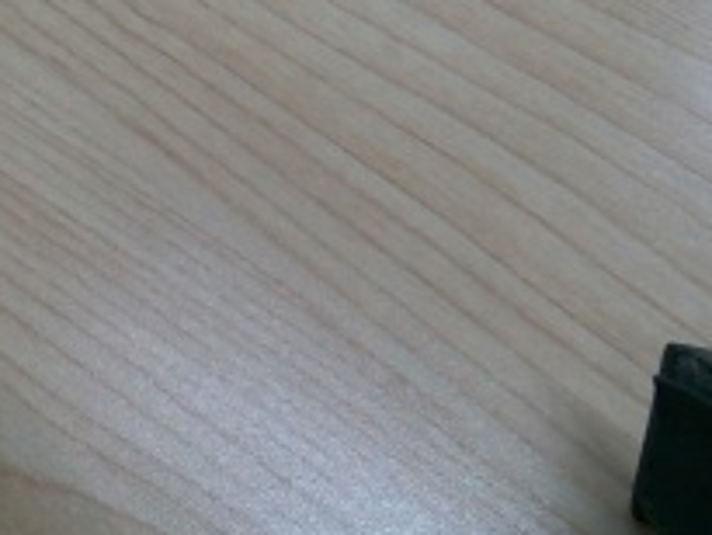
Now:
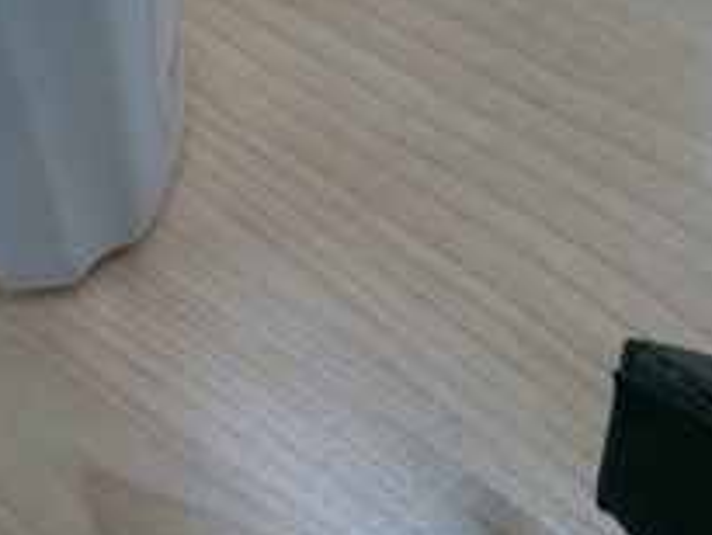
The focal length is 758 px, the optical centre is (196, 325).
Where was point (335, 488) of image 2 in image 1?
[248, 465]
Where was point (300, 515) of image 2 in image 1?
[204, 500]
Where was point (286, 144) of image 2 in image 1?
[208, 50]
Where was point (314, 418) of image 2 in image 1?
[226, 379]
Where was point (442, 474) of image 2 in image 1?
[381, 448]
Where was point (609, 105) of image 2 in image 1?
[588, 16]
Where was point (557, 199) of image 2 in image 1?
[526, 122]
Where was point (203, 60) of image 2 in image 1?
out of view
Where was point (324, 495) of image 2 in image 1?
[235, 474]
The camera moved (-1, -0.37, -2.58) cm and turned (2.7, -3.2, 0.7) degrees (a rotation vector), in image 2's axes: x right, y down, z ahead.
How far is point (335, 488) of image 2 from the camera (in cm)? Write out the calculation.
Match in image 1: (248, 465)
Lens distortion: small
Corrected for the turn = (248, 465) rotated by (-2.7, 3.2, -0.7) degrees = (293, 502)
Shift in x = 293 - 335 = -42 px
Pixels from centre = 293 - 196 = 97 px
Depth = (focal length · move right - pixels from centre · move ahead) / shift = (758 · (-1) - 97 · (-2.58)) / (-42) = (-758 - (-250.26)) / (-42) = -507.74 / (-42) = 12.1 cm
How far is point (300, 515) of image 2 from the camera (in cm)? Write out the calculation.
Match in image 1: (204, 500)
Lens distortion: small
Corrected for the turn = (204, 500) rotated by (-2.7, 3.2, -0.7) degrees = (249, 538)
Shift in x = 249 - 300 = -51 px
Pixels from centre = 249 - 196 = 53 px
Depth = (focal length · move right - pixels from centre · move ahead) / shift = (758 · (-1) - 53 · (-2.58)) / (-51) = (-758 - (-136.74)) / (-51) = -621.26 / (-51) = 12.2 cm
